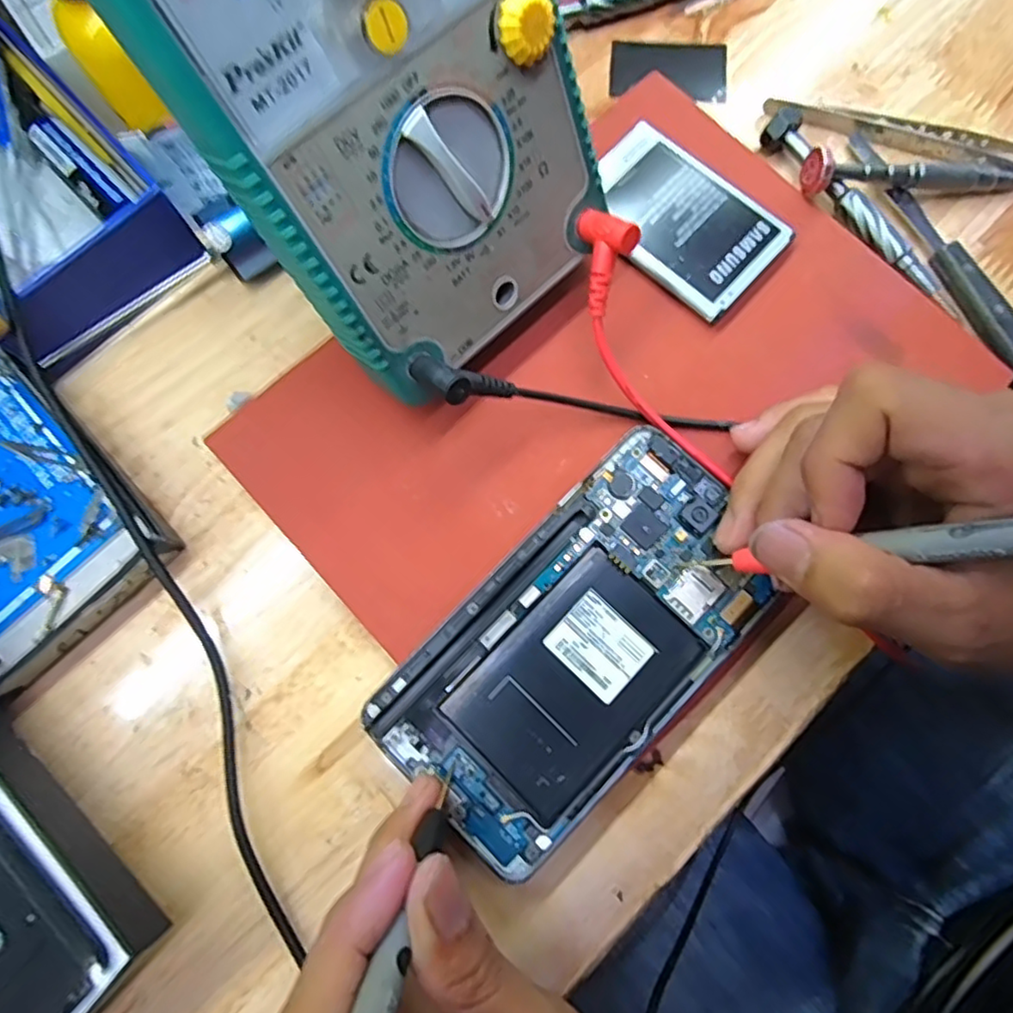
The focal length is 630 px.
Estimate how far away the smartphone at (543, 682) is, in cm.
22.1
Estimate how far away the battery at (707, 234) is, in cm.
25.6
